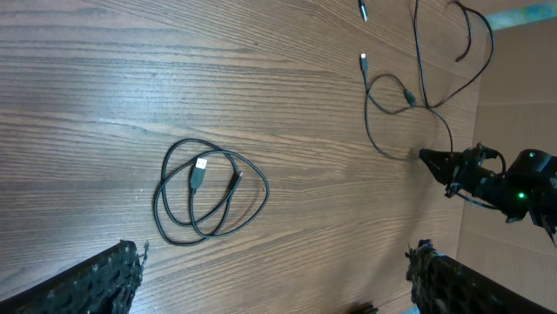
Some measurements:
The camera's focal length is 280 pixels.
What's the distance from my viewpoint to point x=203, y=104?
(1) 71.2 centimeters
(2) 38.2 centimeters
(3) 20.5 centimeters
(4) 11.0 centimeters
2
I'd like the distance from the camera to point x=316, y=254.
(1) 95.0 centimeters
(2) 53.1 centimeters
2
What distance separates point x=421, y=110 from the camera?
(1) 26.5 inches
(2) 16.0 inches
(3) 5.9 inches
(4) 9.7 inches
1
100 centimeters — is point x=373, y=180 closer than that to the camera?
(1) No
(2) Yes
2
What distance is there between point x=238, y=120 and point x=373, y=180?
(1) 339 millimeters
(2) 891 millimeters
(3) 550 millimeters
1
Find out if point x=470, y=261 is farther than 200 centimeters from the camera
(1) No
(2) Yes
1
